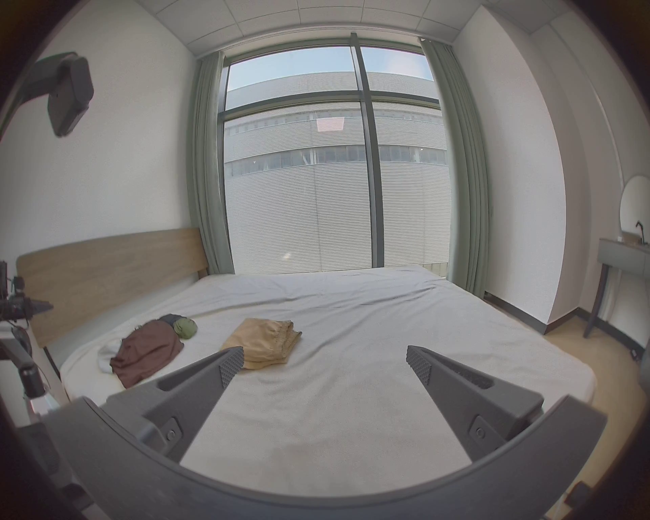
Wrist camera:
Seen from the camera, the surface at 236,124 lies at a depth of 141 centimetres.
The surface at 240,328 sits 63 centimetres from the camera.
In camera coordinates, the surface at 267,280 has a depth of 131 centimetres.
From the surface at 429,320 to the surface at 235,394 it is 72 centimetres.
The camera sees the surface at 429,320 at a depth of 63 centimetres.
